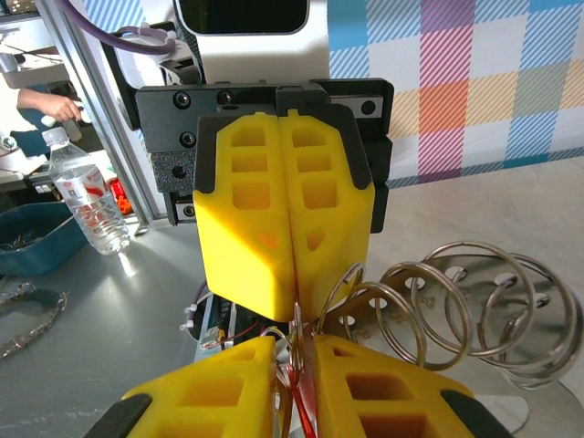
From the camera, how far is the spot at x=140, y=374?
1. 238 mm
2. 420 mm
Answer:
2.
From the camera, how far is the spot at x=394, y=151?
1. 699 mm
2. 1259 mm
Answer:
1.
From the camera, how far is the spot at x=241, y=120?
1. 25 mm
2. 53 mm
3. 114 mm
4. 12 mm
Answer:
3.
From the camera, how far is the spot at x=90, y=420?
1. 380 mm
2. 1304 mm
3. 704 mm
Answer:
1.
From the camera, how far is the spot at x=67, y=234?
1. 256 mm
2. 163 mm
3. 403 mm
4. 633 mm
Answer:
4.
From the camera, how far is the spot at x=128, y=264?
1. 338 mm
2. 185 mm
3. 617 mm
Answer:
3.
